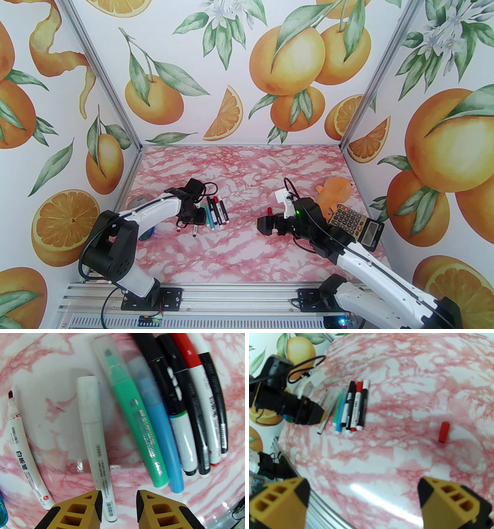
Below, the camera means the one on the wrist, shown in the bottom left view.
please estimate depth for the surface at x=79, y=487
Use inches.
~4.5 in
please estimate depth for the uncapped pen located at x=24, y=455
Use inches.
~3.4 in
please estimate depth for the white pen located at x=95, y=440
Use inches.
~3.5 in
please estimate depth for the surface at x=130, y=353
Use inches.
~3.3 in
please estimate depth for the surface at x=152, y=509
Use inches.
~2.6 in
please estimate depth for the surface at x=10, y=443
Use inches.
~3.8 in
